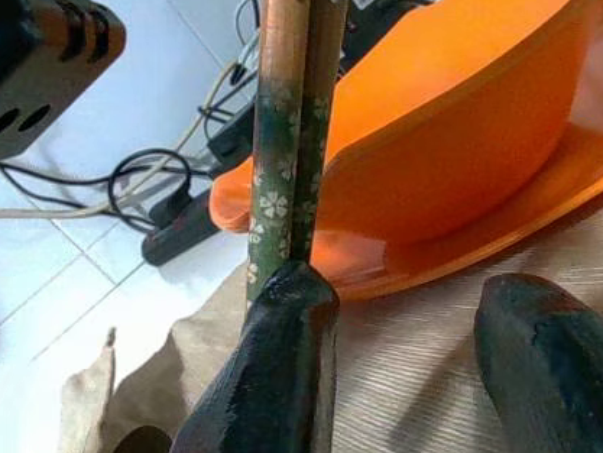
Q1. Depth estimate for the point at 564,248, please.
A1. About 14.6cm from the camera.

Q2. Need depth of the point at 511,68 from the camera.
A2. The depth is 14.3cm.

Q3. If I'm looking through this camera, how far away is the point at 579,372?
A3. Roughly 6.3cm.

